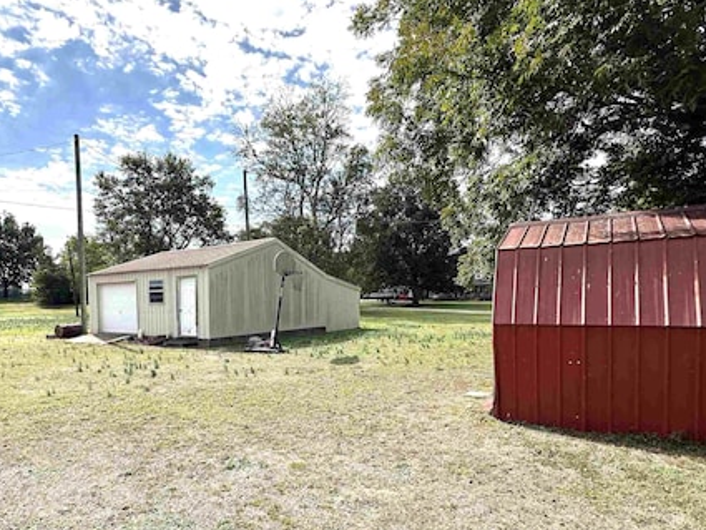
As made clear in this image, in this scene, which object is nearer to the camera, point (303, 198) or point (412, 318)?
point (412, 318)

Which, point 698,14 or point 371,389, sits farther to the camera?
point 371,389

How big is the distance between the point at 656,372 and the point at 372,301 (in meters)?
41.5

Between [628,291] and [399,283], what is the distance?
3109 cm

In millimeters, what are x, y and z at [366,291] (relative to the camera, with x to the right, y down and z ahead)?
(905, 2470, 38890)

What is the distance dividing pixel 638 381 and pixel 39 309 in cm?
3582

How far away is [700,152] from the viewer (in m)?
8.47

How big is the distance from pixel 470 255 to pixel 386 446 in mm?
6149

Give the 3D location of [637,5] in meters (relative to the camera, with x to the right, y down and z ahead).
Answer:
(2.92, -2.66, 5.38)

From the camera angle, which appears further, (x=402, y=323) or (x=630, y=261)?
(x=402, y=323)

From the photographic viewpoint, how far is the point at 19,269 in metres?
50.5

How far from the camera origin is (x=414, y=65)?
24.2 ft

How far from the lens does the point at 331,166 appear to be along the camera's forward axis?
30201 mm

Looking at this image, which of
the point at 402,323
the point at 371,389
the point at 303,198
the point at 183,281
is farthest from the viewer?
the point at 303,198

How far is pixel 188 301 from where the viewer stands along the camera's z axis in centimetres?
1234

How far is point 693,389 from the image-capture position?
14.9 ft

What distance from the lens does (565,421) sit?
16.3 feet

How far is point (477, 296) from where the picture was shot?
165 ft

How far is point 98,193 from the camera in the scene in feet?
101

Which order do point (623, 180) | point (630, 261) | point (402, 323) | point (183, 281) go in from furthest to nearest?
point (402, 323) > point (183, 281) > point (623, 180) > point (630, 261)

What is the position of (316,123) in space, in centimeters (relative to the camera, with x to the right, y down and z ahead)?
(-250, -866, 2935)

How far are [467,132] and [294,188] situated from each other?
2304 centimetres

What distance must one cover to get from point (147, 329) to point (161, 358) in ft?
13.1
